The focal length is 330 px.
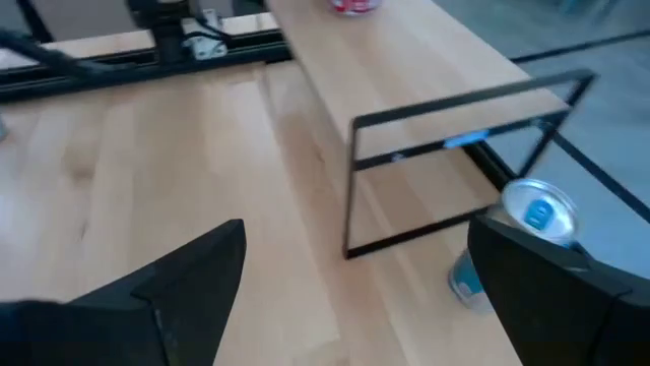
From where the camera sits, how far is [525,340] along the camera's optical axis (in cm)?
8.0

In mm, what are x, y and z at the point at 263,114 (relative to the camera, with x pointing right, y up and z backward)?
(-95, 104, -502)

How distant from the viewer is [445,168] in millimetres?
431

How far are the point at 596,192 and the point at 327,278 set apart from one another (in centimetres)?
165.5

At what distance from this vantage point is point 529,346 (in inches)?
3.11

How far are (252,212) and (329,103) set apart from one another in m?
0.172

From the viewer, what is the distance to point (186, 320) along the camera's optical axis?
0.233 ft

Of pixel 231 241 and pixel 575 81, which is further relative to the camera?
pixel 575 81

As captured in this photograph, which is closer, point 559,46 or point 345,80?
point 345,80

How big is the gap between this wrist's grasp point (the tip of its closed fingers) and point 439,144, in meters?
0.170

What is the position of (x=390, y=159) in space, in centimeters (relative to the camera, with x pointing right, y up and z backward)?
(4.8, 1.8, -24.6)

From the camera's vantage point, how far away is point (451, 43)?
1.113ft

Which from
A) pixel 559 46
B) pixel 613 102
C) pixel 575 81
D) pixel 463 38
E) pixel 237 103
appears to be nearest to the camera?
pixel 575 81

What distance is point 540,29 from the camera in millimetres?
2678

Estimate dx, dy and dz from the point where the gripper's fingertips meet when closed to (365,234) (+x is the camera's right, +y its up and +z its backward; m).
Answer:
(0.033, -0.038, -0.257)

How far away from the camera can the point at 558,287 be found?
6.9 cm

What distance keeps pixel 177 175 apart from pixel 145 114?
0.493 ft

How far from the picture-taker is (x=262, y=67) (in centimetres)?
58.6

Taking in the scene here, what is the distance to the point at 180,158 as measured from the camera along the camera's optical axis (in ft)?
1.448

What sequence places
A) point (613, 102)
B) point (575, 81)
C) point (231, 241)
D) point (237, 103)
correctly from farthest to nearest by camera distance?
point (613, 102) > point (237, 103) > point (575, 81) > point (231, 241)

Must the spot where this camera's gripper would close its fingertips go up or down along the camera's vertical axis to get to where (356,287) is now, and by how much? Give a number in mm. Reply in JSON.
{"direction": "down", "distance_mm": 85}

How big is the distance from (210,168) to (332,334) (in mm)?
256

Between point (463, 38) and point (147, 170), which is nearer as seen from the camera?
point (463, 38)

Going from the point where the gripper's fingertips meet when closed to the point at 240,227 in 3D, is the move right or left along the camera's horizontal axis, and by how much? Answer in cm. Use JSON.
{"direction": "left", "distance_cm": 3.7}

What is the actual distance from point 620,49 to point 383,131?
3087mm

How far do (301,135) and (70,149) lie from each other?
0.317 metres

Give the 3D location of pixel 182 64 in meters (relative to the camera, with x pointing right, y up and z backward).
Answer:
(-0.244, 0.201, -0.560)
